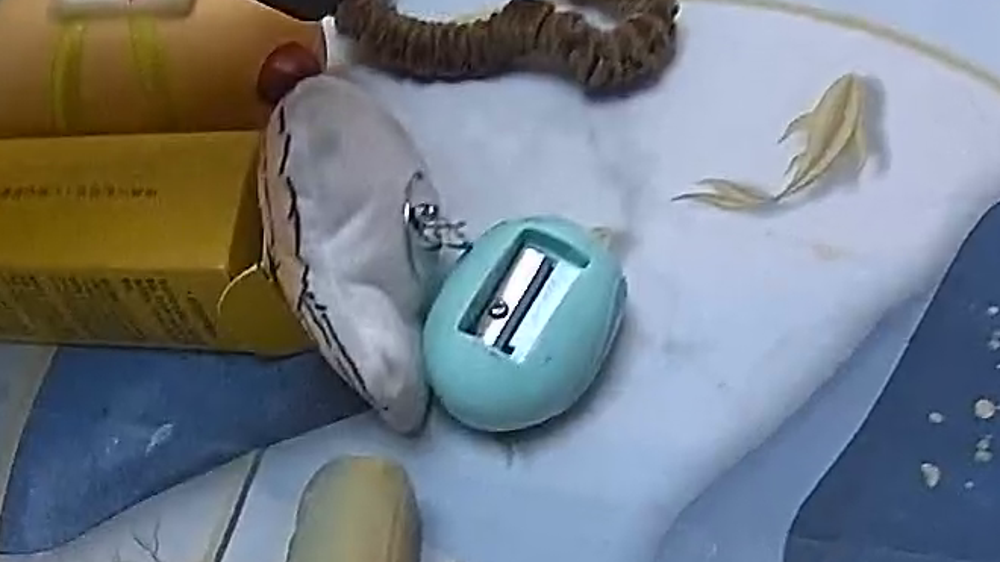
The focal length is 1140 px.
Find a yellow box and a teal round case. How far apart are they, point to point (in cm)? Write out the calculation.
Yellow box: at (32, 238), depth ≈ 19.6 cm
Teal round case: at (520, 326), depth ≈ 18.7 cm
Offset in the image plane ≈ 8.8 cm
Depth offset = 19.6 − 18.7 = 0.9 cm
Total distance = √(offset in the image plane² + depth offset²) = √(8.8² + 0.9²) = 8.8 cm
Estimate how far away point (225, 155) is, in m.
0.197
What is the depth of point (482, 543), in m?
0.189
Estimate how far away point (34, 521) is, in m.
0.203
